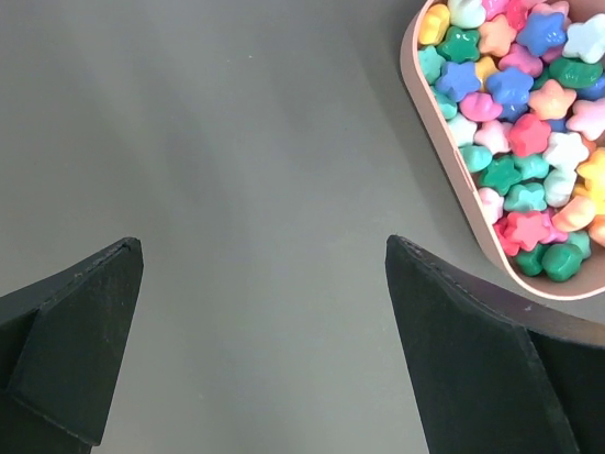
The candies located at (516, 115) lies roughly 19.2 cm from the fingertips.
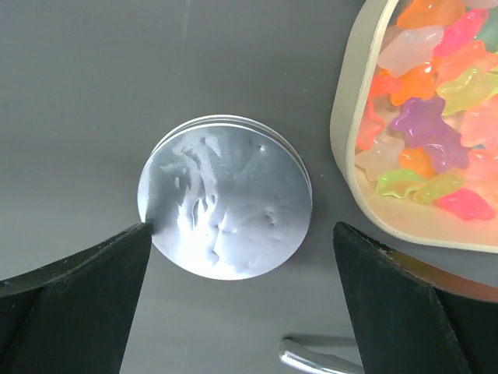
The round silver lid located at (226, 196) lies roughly 2.1 cm from the fingertips.
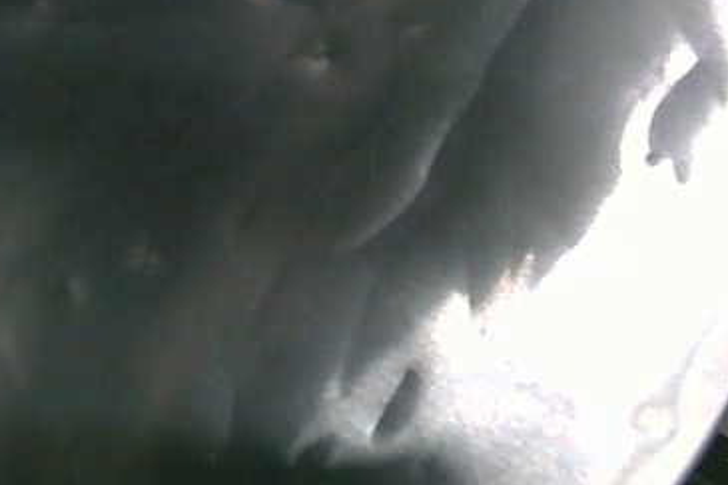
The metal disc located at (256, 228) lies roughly 9.1 cm from the fingertips.
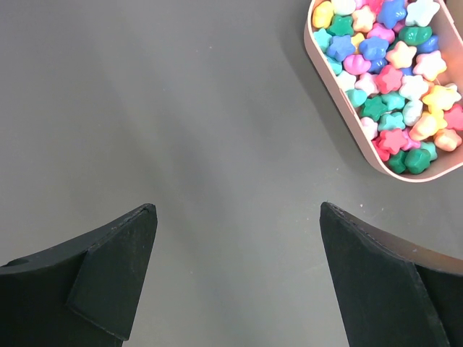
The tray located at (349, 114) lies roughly 15.9 cm from the fingertips.
